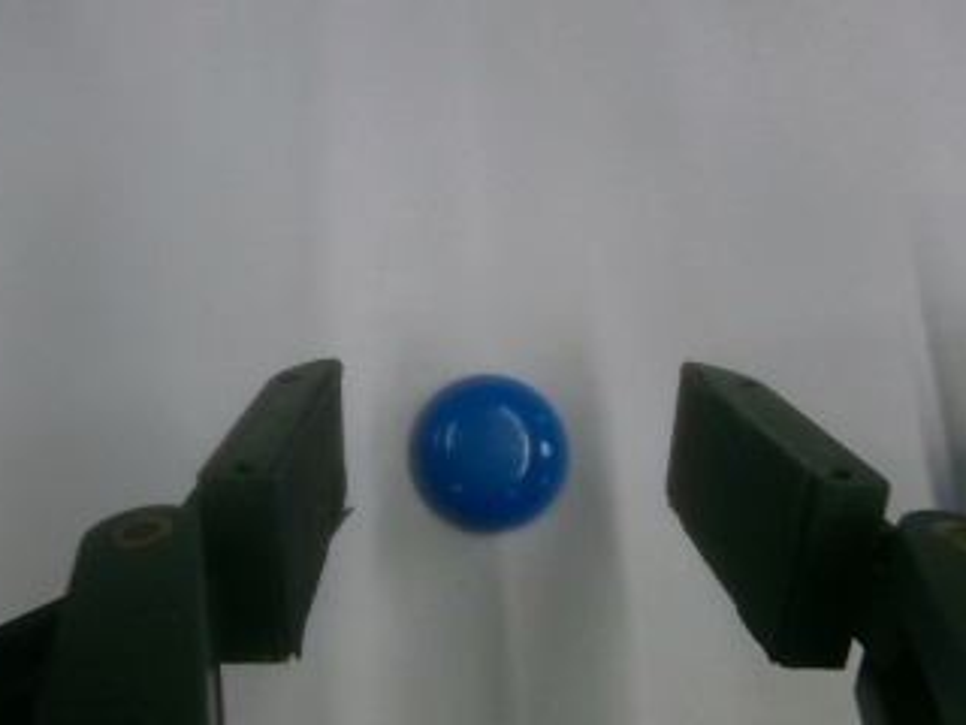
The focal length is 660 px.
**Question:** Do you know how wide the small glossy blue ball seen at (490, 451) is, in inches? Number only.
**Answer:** 1.1

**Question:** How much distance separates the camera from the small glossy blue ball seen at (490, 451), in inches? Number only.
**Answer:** 4.8

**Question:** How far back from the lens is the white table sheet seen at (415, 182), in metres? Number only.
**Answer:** 0.135

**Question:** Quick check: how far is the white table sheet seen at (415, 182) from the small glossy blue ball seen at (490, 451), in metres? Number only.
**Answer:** 0.057

